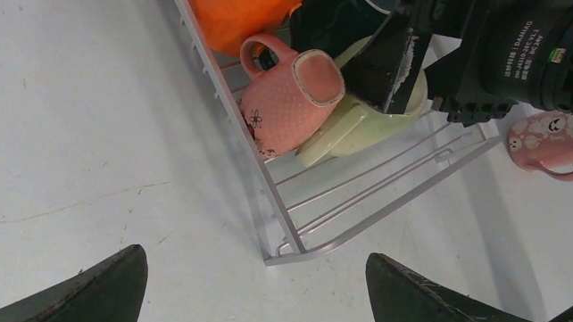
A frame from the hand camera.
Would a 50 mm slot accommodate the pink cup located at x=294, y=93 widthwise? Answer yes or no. no
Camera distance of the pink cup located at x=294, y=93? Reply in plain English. That's 276 mm.
